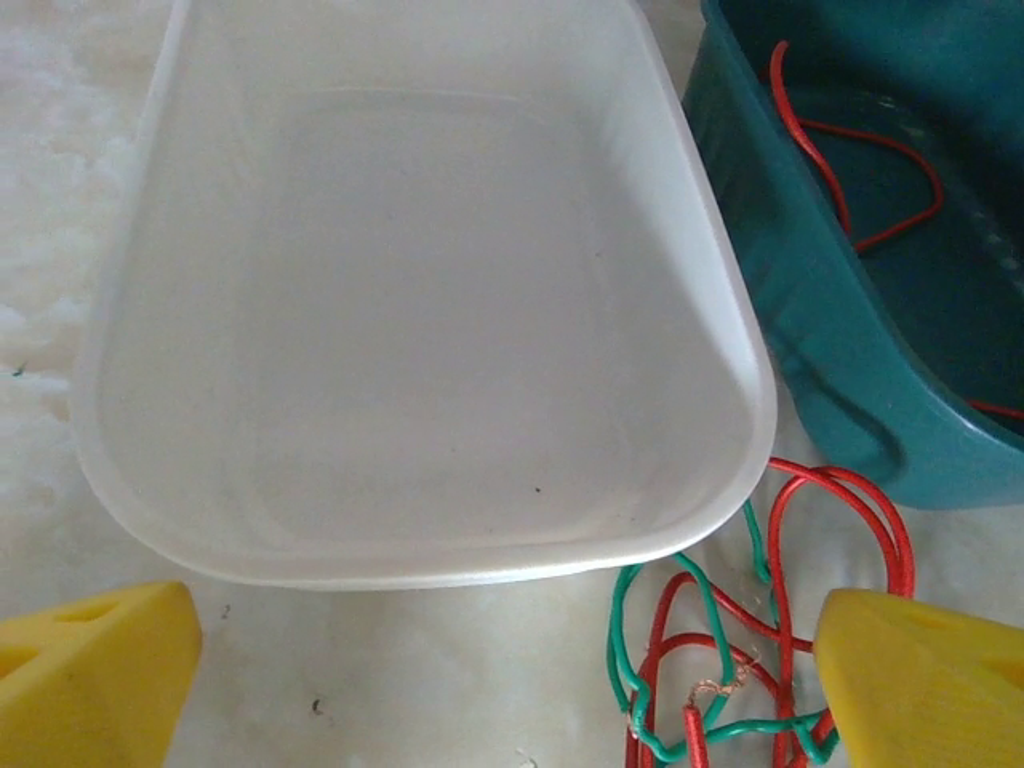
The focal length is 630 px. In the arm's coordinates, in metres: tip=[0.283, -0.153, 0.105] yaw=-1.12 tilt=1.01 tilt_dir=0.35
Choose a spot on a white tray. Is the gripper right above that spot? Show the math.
White tray: at (421, 335)
Where the gripper would land: (448, 688)
Error right in the picture ≈ -0.016 m
Error up in the picture ≈ 0.116 m
Picture right, in the arm's axes = (cos(yaw), sin(yaw)) = (cos(-1.12), sin(-1.12)) = (0.436, -0.900)
Picture up, in the arm's axes = (-sin(yaw), cos(yaw)) = (0.900, 0.436)
Move = error right × picture right + error up × picture up = -0.016 × (0.436, -0.900) + 0.116 × (0.900, 0.436) = (0.097, 0.065) m
Target = tip + move = (0.283, -0.153) + (0.097, 0.065) = (0.380, -0.088) m
Length of the move = √(0.097² + 0.065²) = 0.117 m
Lined up (within 0.02 m)? 0.117 ≥ 0.02, so no
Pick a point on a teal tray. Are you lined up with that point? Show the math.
Teal tray: at (887, 336)
Where the gripper would land: (448, 688)
Error right in the picture ≈ 0.108 m
Error up in the picture ≈ 0.082 m
Picture right, in the arm's axes = (cos(yaw), sin(yaw)) = (cos(-1.12), sin(-1.12)) = (0.436, -0.900)
Picture up, in the arm's axes = (-sin(yaw), cos(yaw)) = (0.900, 0.436)
Move = error right × picture right + error up × picture up = 0.108 × (0.436, -0.900) + 0.082 × (0.900, 0.436) = (0.121, -0.061) m
Target = tip + move = (0.283, -0.153) + (0.121, -0.061) = (0.404, -0.214) m
Length of the move = √(0.121² + (-0.061)²) = 0.136 m
Lined up (within 0.02 m)? 0.136 ≥ 0.02, so no
